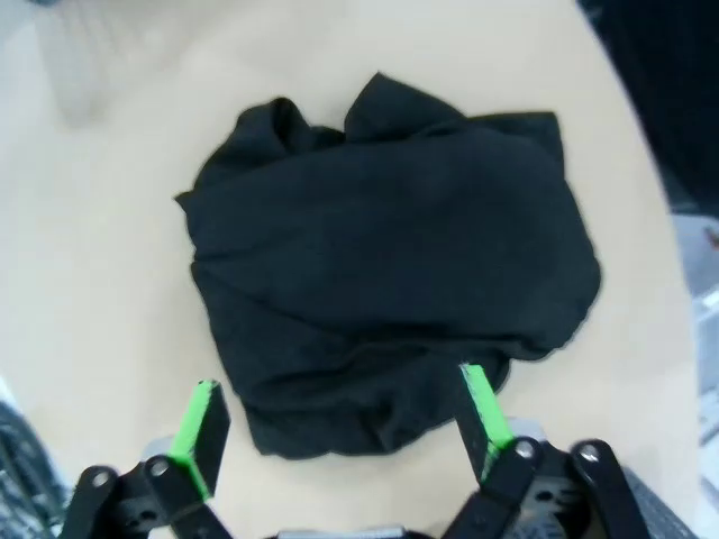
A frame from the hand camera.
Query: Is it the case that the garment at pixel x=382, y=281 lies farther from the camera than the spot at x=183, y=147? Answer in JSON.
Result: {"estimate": false}
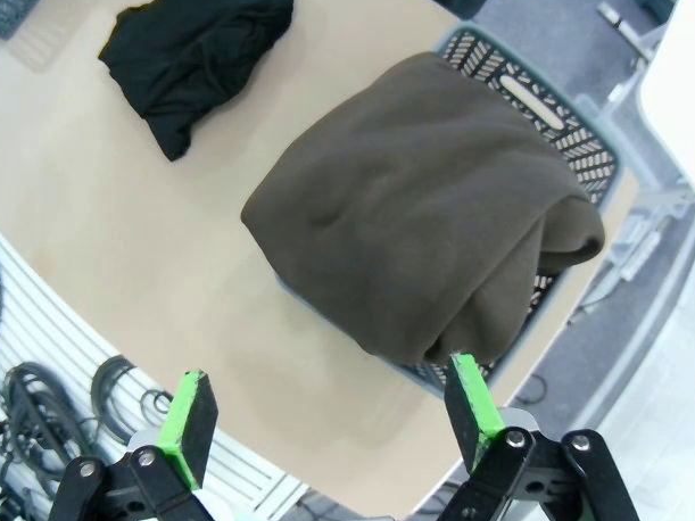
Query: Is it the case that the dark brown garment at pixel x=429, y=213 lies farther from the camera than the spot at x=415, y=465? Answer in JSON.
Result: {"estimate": false}
